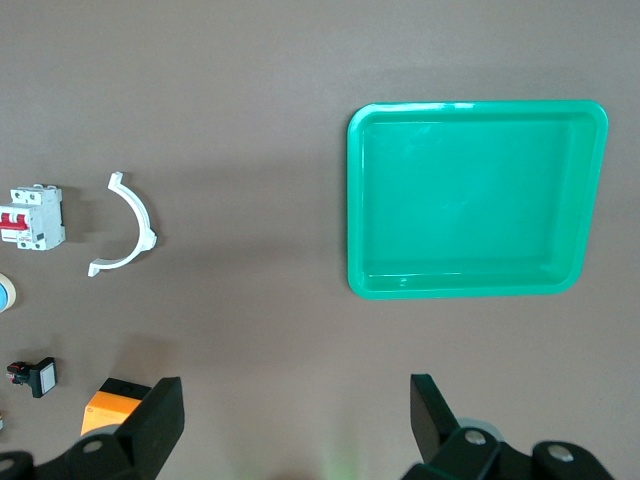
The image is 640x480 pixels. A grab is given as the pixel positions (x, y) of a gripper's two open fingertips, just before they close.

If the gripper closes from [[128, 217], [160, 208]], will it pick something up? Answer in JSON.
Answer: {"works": true}

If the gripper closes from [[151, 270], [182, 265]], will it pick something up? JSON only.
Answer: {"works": false, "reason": "misses"}

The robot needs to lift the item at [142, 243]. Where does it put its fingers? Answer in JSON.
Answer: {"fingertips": [[135, 234], [163, 244]]}

